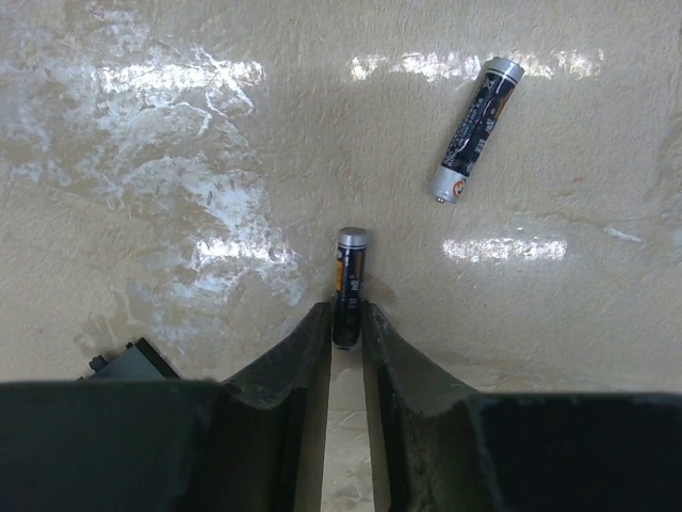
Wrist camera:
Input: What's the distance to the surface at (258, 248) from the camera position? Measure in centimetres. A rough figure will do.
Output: Maybe 15 cm.
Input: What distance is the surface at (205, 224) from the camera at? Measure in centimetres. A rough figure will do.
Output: 14 cm, roughly.
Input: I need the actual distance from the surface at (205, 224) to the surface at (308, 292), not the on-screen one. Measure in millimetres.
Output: ~43 mm
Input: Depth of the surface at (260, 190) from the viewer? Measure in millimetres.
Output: About 140 mm.
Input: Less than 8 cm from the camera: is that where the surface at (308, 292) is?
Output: No
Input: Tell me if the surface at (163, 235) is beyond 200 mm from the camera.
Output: No
